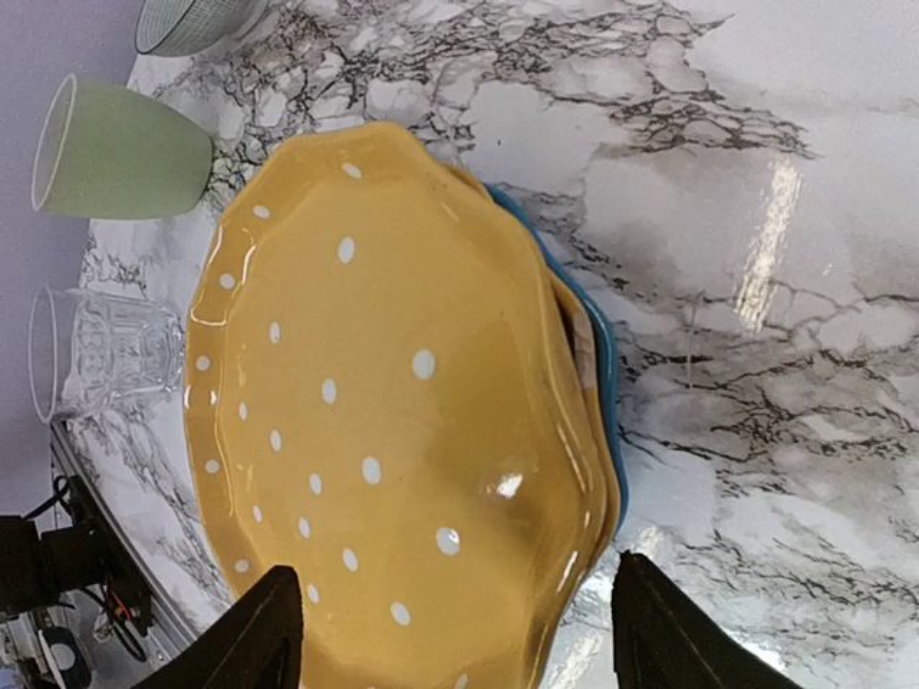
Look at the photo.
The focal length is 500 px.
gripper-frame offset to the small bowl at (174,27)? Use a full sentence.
Along the gripper's own axes, the small bowl at (174,27) is offset from the fingertips by 15 centimeters to the left, 15 centimeters up and 20 centimeters forward.
